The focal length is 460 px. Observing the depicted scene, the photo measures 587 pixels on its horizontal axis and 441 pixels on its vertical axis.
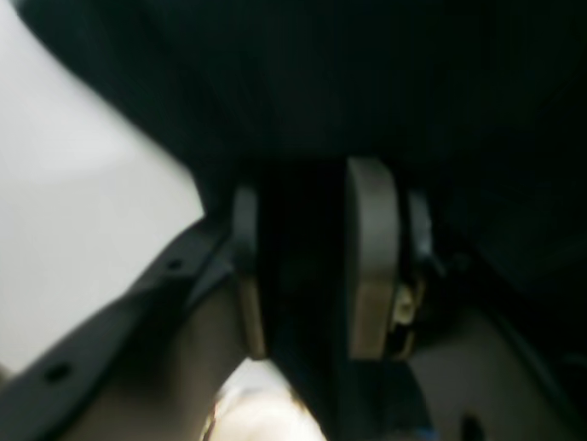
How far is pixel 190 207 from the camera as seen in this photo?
6.84 inches

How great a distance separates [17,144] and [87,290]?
76 millimetres

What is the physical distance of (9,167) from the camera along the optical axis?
20.8cm

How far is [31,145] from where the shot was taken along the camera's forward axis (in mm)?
193

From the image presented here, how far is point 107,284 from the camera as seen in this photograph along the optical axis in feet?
0.73

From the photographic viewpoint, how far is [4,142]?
7.88 inches

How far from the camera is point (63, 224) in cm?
21.3

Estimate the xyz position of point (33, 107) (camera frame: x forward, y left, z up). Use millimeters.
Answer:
(181, 97, 43)

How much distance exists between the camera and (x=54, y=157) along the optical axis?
192 mm

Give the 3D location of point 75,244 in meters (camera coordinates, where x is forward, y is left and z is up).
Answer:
(0.218, 0.098, -0.011)

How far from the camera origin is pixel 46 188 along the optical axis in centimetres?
20.4

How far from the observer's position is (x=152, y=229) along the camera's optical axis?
0.620 feet

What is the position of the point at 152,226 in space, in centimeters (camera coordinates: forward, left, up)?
(18.8, 5.5, -0.2)
